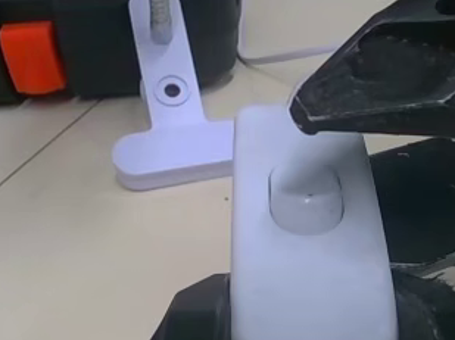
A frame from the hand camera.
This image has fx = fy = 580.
Looking at the small white oblong inline switch at 305,195, how wide is it? (in centimeters) Tell me briefly.
Roughly 1 centimeter.
Estimate depth: the small white oblong inline switch at 305,195. (in centimeters) Tell me briefly.
Somewhere near 9 centimeters.
